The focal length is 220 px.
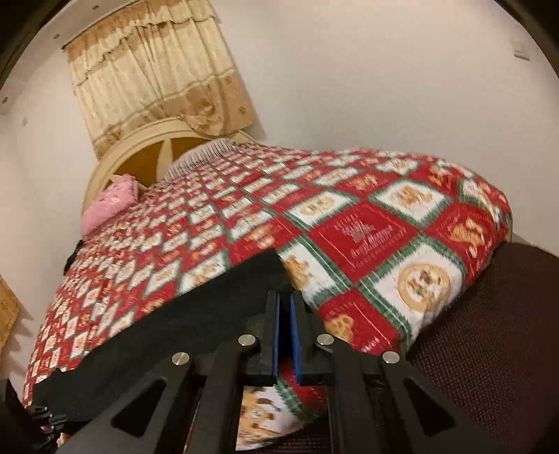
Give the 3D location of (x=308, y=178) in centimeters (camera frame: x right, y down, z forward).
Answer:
(6.1, -14.0, 47.2)

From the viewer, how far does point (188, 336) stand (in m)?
0.156

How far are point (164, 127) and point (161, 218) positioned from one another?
125.9 cm

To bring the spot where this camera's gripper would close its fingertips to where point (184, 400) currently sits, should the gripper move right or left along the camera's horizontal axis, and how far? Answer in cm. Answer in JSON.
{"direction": "left", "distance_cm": 3.0}

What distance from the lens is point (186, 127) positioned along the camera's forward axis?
1.533m

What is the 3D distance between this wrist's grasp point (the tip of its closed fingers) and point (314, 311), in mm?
52

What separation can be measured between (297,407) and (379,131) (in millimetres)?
1501

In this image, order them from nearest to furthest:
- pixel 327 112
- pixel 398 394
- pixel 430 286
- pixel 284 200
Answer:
1. pixel 398 394
2. pixel 430 286
3. pixel 284 200
4. pixel 327 112

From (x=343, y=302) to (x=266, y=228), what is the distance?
17.0 cm

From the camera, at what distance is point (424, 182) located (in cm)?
25.5

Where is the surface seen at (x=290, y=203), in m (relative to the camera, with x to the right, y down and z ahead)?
(0.014, -0.063, 0.364)

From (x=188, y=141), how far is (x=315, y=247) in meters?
1.822

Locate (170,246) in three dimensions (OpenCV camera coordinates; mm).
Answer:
(-284, 16, 496)

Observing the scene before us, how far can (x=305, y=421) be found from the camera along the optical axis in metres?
0.108

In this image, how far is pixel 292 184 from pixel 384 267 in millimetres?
360

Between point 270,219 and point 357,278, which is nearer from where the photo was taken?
point 357,278

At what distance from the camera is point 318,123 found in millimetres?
1763

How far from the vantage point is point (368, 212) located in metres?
0.243

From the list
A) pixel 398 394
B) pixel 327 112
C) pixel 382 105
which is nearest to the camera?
pixel 398 394

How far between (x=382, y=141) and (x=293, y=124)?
1.024m

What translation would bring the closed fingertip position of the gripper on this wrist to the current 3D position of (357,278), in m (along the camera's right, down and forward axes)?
(0.066, -0.003, 0.050)

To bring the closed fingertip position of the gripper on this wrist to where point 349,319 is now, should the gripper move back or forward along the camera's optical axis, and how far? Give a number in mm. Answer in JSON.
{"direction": "forward", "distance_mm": 23}

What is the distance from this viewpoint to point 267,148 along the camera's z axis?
3.881 ft

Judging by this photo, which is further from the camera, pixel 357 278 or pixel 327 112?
pixel 327 112

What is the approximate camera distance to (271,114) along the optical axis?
5.881 ft

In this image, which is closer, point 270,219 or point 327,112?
point 270,219

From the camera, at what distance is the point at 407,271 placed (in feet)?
0.536
